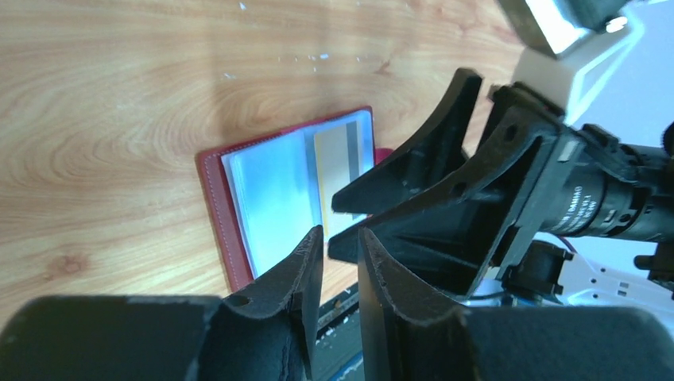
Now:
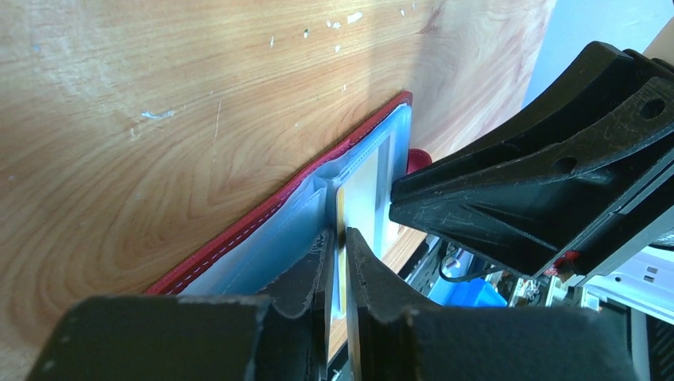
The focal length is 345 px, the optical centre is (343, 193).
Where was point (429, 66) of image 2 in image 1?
[387, 95]
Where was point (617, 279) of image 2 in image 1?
[595, 295]
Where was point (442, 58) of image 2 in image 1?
[399, 93]
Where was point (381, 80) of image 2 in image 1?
[347, 94]
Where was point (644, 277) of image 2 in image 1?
[618, 292]
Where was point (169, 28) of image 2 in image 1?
[239, 46]
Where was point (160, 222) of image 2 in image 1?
[225, 123]
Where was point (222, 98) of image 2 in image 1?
[256, 77]
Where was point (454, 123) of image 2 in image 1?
hidden
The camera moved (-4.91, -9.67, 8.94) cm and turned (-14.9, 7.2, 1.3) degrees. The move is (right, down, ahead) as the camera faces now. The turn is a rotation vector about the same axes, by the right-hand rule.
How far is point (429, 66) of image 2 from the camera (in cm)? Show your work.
In image 1: (387, 95)
Lens distortion: small
Corrected for the turn = (387, 95) rotated by (14.9, -7.2, -1.3) degrees = (342, -12)
Shift in x = 342 - 429 = -87 px
Pixels from centre = 342 - 343 = -1 px
Depth = (focal length × move right - pixels from centre × move ahead) / shift = (345 × (-4.91) - (-1) × 8.94) / (-87) = (-1693.95 - (-8.94)) / (-87) = -1685.01 / (-87) = 19.4 cm
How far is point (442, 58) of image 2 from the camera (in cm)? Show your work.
In image 1: (399, 93)
Lens distortion: small
Corrected for the turn = (399, 93) rotated by (14.9, -7.2, -1.3) degrees = (355, -14)
Shift in x = 355 - 442 = -87 px
Pixels from centre = 355 - 343 = 12 px
Depth = (focal length × move right - pixels from centre × move ahead) / shift = (345 × (-4.91) - 12 × 8.94) / (-87) = (-1693.95 - 107.28) / (-87) = -1801.23 / (-87) = 20.7 cm
